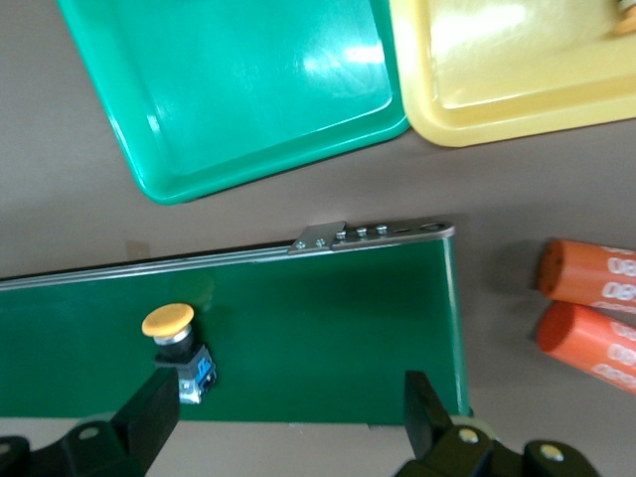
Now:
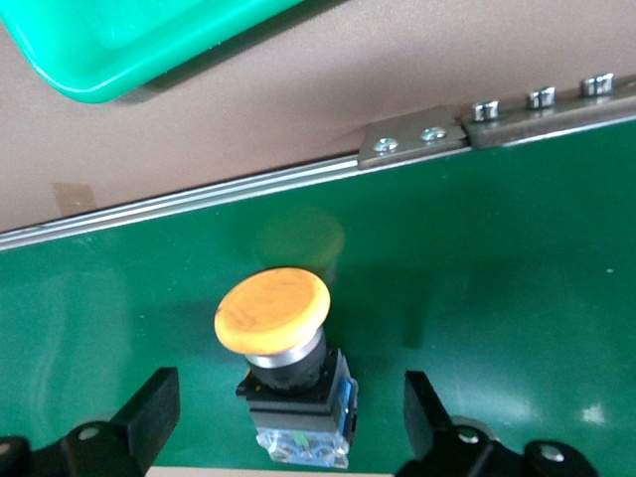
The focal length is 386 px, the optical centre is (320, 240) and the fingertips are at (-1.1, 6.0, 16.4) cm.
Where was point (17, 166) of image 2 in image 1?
[107, 228]
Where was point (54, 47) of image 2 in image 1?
[148, 173]
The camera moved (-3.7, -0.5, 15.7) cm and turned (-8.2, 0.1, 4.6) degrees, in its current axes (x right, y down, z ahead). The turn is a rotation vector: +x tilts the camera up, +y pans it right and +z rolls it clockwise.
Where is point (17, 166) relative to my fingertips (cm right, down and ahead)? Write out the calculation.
Match in image 1: (107, 228)
Lens distortion: small
Without the rotation = (107, 228) rotated by (8.2, -0.1, -4.6) degrees = (101, 190)
Parallax in x = 101 - 17 = 84 px
Pixels from centre = 101 - 320 = -219 px
Depth = (focal length * move right - pixels from centre * move ahead) / parallax = (386 * (-3.7) - (-219) * 15.7) / 84 = (-1428.2 - (-3438.3)) / 84 = 2010.1 / 84 = 23.9 cm
Right of the camera ≈ -19.0 cm
Down from the camera ≈ -4.6 cm
From the fingertips = (right, down, depth) - fingertips = (-19.0, -4.6, 23.9) - (-1.1, 6.0, 16.4) = (-17.9, -10.6, 7.5) cm
Would the fingertips close on that exact spot? no
